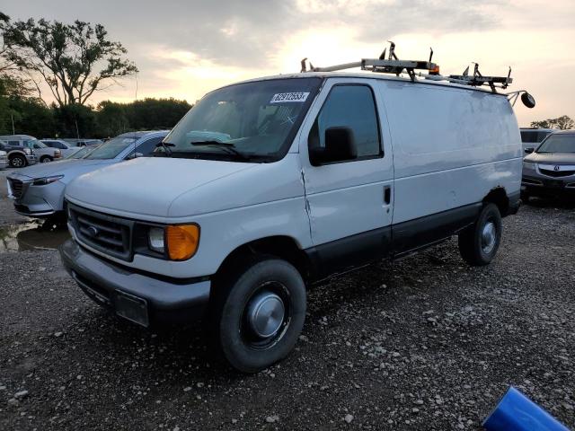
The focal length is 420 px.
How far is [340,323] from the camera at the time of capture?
3.76 meters

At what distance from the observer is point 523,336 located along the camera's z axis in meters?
3.52

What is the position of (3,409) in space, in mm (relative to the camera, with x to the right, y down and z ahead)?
(-1806, 1230, 2650)

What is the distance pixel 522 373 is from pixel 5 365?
3799mm

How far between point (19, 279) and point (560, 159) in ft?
35.5

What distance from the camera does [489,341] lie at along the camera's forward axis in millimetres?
3434

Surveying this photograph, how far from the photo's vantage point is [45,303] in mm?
4215

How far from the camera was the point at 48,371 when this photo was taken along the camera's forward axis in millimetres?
3047

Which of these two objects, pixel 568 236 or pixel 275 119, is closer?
pixel 275 119

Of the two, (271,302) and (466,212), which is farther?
(466,212)

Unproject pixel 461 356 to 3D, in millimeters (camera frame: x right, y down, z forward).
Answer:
(1340, 1091, 3217)

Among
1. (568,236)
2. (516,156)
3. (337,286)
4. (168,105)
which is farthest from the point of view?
(168,105)

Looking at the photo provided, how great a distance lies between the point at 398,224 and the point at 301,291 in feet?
4.17

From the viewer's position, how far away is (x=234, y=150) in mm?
3023

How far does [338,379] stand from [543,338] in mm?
1865

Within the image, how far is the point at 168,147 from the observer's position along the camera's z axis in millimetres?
3605

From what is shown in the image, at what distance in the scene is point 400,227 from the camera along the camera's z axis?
152 inches

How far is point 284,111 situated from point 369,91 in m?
0.89

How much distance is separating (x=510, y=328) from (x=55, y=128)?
2005 inches

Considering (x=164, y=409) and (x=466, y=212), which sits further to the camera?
(x=466, y=212)

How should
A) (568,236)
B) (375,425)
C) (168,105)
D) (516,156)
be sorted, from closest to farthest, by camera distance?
(375,425) → (516,156) → (568,236) → (168,105)

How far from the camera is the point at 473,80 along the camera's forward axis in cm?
523

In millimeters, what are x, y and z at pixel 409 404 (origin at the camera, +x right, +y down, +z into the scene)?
(783, 1216, 2684)
